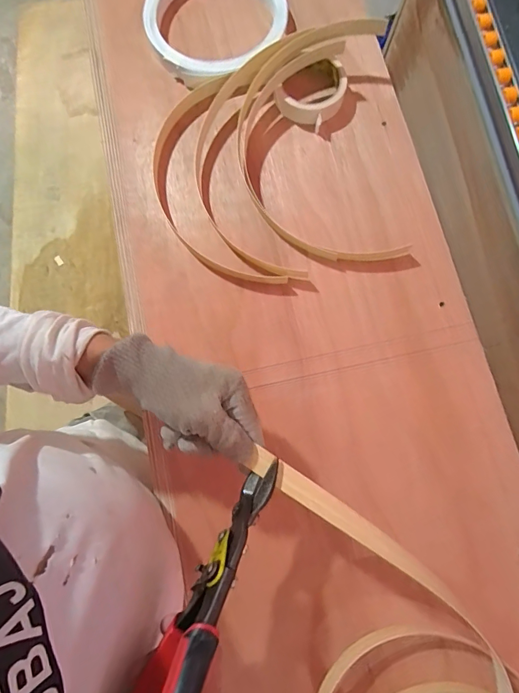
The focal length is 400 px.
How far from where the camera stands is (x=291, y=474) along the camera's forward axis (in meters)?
0.354

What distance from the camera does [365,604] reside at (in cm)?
41.5

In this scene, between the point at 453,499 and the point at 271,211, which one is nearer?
the point at 453,499

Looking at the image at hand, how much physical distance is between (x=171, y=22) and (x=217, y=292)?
42.5 centimetres

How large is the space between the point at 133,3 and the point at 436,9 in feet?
2.860

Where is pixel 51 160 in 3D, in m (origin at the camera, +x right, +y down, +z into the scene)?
(-0.802, -0.716, 1.525)

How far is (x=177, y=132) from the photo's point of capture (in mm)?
527

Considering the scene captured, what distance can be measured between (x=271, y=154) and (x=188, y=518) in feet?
1.509

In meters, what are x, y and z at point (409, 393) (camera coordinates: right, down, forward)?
(0.172, 0.054, 0.455)

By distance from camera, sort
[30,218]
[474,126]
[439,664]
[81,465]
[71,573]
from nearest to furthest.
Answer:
[71,573] < [81,465] < [439,664] < [474,126] < [30,218]

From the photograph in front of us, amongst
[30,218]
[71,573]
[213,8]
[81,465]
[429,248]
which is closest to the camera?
[71,573]

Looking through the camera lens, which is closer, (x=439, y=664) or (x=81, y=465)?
(x=81, y=465)

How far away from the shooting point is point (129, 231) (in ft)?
1.635

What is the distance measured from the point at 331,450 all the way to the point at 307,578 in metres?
0.134

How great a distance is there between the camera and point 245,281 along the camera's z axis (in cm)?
48.3

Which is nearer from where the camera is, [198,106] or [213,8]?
[198,106]

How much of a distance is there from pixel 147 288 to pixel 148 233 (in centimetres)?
7.4

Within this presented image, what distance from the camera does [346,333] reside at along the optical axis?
0.471 meters

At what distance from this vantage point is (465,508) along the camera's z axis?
1.423 ft

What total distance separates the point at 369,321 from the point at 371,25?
1.267 ft

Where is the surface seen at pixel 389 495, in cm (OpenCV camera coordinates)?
(14.4, 16.5, 43.9)

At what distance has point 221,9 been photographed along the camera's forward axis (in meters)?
0.586

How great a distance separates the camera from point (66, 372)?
12.59 inches
